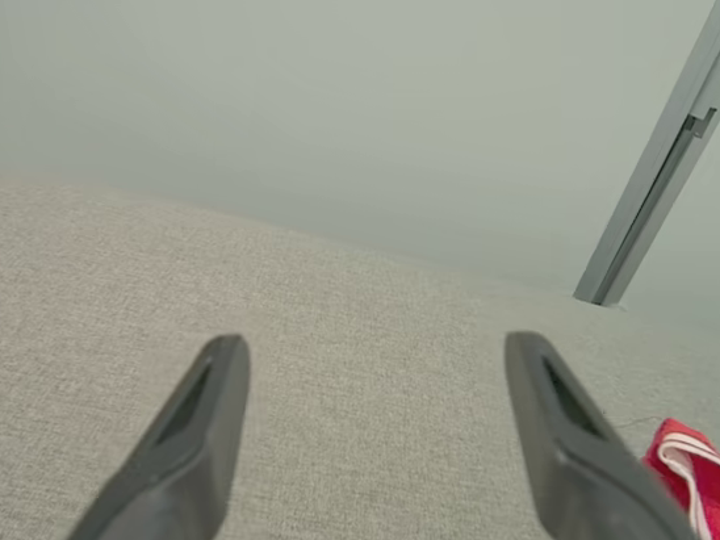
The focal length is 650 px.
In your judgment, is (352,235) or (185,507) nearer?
(185,507)

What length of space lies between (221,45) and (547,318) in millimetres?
445

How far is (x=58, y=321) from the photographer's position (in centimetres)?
32.0

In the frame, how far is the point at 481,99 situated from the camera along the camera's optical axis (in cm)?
69.2

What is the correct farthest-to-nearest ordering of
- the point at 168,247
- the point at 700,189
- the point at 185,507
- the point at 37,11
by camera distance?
1. the point at 700,189
2. the point at 37,11
3. the point at 168,247
4. the point at 185,507

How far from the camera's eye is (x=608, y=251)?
774 millimetres

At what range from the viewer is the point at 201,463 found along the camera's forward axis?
3.21 inches

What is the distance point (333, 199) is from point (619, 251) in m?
0.35

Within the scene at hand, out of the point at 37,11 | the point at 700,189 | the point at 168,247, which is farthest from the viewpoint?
the point at 700,189

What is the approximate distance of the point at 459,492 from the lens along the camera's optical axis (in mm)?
275

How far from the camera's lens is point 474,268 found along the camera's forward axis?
788 millimetres

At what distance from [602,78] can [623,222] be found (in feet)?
0.58

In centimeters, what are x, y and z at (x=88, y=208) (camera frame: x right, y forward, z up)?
(-18.3, 44.8, 4.2)

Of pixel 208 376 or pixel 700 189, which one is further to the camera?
pixel 700 189

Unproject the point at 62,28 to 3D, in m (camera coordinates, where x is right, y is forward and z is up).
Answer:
(-0.305, 0.672, 0.248)

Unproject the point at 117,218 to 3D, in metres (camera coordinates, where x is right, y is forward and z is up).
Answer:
(-0.161, 0.440, 0.034)

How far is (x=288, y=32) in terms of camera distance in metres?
0.67

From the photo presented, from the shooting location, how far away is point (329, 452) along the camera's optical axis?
0.912 feet

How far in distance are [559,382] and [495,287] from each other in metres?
0.40

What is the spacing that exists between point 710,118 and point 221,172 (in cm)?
54.6

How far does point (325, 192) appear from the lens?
0.75 meters

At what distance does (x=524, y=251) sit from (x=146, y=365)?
55.9 cm
